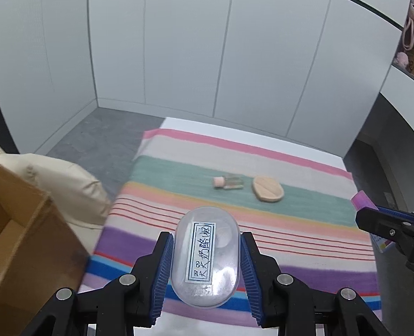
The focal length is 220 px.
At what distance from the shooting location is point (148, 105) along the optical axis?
1382 millimetres

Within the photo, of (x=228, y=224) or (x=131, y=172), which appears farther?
(x=131, y=172)

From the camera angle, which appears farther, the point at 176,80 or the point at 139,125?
the point at 139,125

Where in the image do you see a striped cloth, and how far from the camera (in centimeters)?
(294, 223), 39.1 centimeters

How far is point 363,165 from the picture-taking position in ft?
4.469

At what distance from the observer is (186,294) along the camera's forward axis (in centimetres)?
9.8

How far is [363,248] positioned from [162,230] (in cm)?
42.3

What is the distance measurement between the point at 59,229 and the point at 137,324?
205 mm

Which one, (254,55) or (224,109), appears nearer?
(254,55)

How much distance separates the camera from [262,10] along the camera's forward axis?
0.827 meters

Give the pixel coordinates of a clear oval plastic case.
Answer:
(205, 256)

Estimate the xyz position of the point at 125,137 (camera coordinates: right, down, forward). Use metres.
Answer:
(-0.489, -0.190, 1.240)

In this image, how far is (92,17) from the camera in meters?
0.989

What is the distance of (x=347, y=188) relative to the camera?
48.3 cm

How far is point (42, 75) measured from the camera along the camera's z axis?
2.813 ft

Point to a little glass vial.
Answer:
[229,181]

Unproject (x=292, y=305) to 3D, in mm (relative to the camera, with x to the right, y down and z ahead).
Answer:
(29, 45, 57)

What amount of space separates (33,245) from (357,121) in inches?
56.67

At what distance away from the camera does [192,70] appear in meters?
1.151

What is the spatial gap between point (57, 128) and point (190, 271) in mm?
1406
